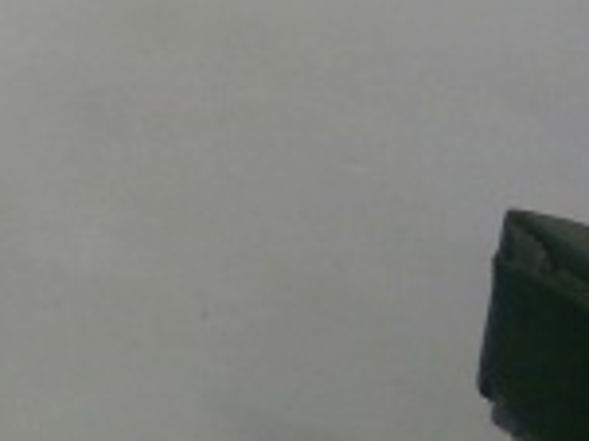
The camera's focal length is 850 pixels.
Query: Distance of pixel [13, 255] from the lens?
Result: 0.17 m
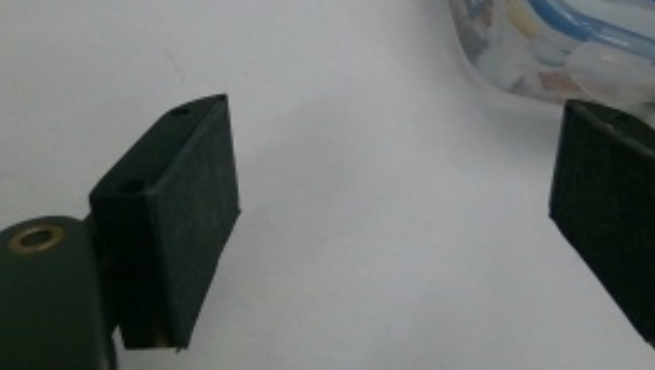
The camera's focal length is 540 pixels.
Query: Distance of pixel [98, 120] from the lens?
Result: 0.14 m
